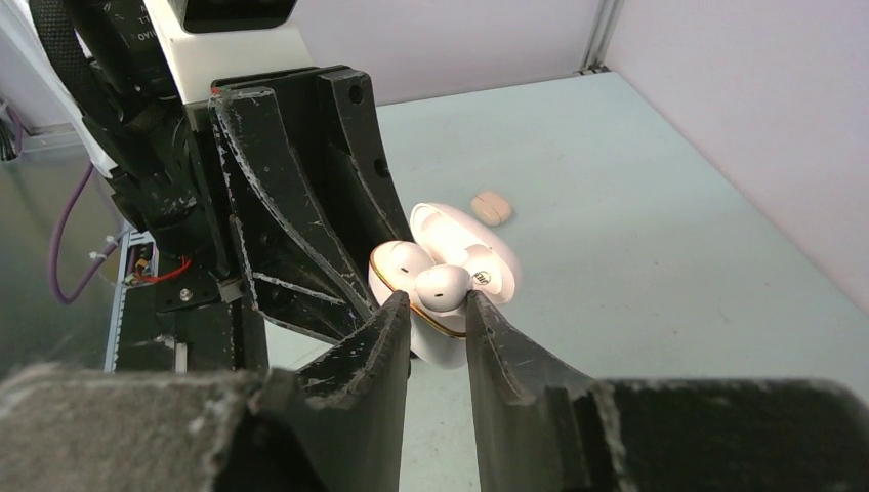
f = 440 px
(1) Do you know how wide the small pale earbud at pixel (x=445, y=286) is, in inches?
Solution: 0.7
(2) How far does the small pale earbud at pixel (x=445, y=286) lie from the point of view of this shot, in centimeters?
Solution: 14.1
